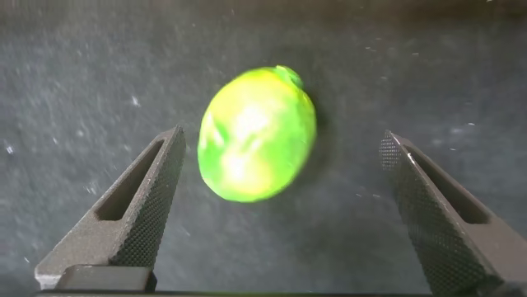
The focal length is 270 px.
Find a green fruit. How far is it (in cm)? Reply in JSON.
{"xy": [258, 123], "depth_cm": 12.7}
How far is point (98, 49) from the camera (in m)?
0.184
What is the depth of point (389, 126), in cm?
17.8
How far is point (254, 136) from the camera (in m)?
0.128
